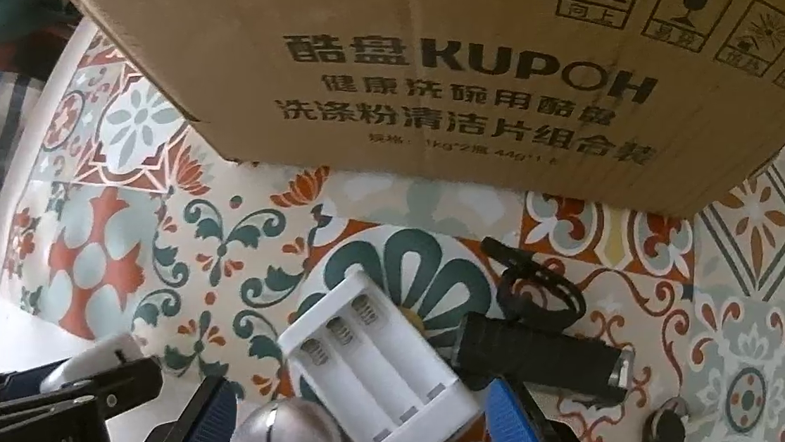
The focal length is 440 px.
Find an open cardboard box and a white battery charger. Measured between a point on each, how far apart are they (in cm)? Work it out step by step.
Open cardboard box: pixel (425, 17), depth ≈ 9.2 cm
White battery charger: pixel (376, 369), depth ≈ 16.9 cm
Gap across the image ≈ 10.1 cm
Depth gap = 16.9 - 9.2 = 7.7 cm
Distance = sqrt(gap across the image^2 + depth gap^2) = sqrt(10.1^2 + 7.7^2) = 12.7 cm
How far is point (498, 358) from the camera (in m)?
0.146
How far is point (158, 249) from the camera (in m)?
0.215
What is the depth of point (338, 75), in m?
0.124
